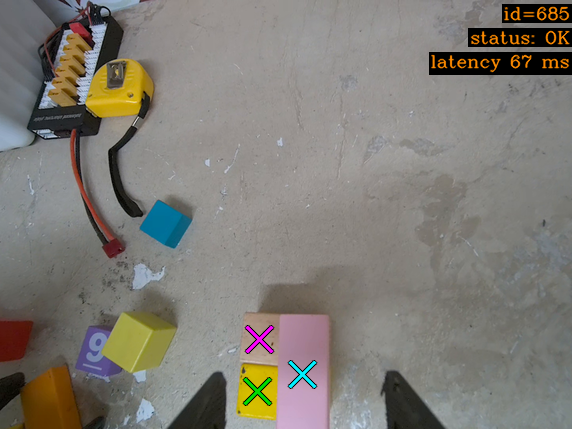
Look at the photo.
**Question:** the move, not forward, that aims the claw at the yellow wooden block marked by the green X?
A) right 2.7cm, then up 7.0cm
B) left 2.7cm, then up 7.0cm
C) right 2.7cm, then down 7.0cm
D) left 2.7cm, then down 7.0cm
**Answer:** D) left 2.7cm, then down 7.0cm

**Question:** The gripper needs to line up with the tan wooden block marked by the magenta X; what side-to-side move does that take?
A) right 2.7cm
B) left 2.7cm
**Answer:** B) left 2.7cm

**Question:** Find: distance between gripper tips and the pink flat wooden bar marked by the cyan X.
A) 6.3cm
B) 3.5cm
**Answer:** A) 6.3cm

